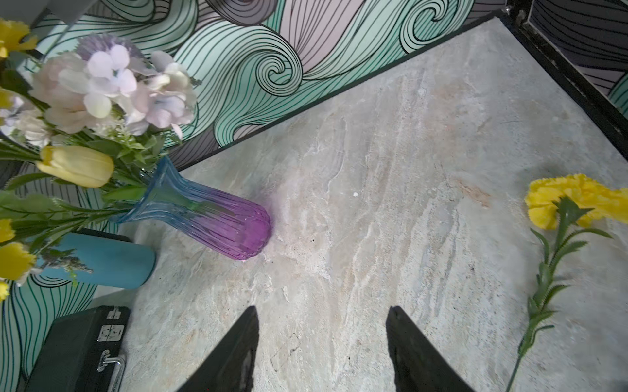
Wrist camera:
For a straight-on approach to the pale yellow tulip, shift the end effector 206 millimetres left and 25 millimetres up.
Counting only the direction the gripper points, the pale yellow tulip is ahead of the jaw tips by 111 millimetres.
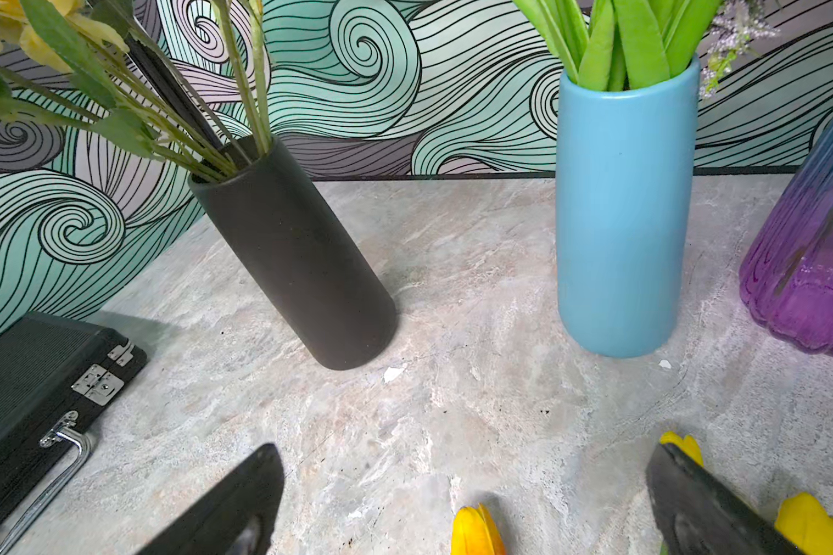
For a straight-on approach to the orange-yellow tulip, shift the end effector 9 millimetres right and 170 millimetres down.
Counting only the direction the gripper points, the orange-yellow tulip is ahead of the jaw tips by 68 millimetres.
